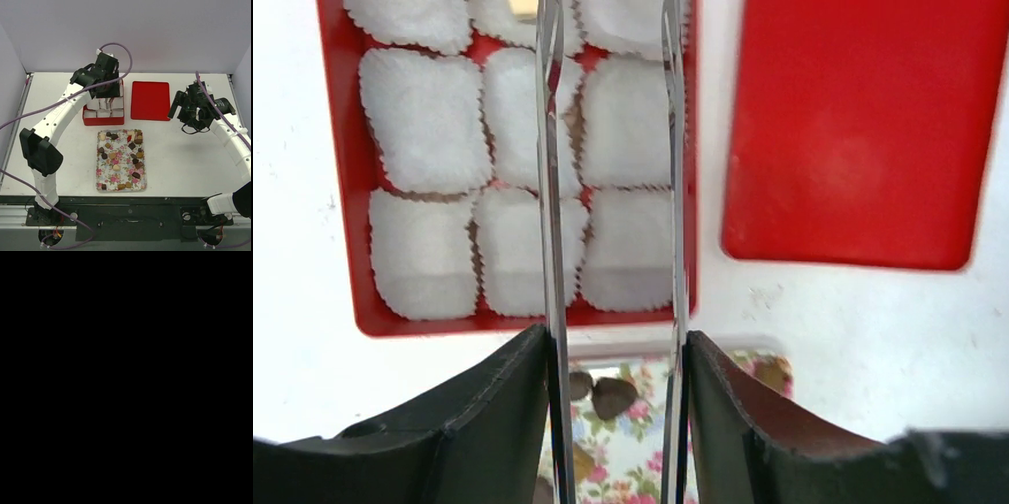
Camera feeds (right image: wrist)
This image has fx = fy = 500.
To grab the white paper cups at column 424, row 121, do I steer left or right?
left

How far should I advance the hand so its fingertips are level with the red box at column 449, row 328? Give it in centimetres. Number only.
8.8

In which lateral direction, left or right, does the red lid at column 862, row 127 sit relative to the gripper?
right

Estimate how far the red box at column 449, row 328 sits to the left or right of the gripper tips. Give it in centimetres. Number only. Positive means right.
-10.9

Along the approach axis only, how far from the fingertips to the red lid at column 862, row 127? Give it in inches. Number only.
9.2

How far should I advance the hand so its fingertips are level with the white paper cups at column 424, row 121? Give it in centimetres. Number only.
18.4

